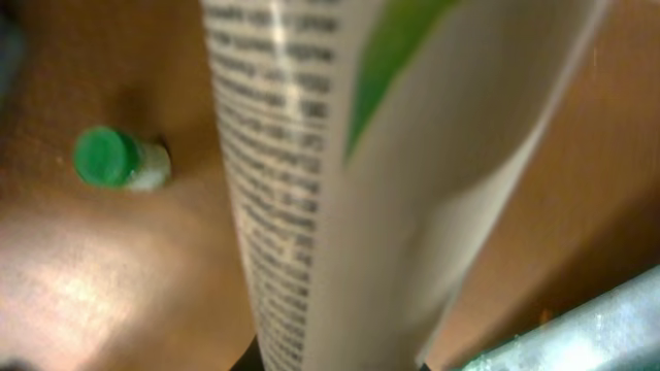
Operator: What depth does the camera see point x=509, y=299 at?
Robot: Looks like 36.5 centimeters.
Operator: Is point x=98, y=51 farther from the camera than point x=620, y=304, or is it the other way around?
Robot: The farther one is point x=98, y=51.
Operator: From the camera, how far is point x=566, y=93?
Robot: That's 38.2 centimeters.
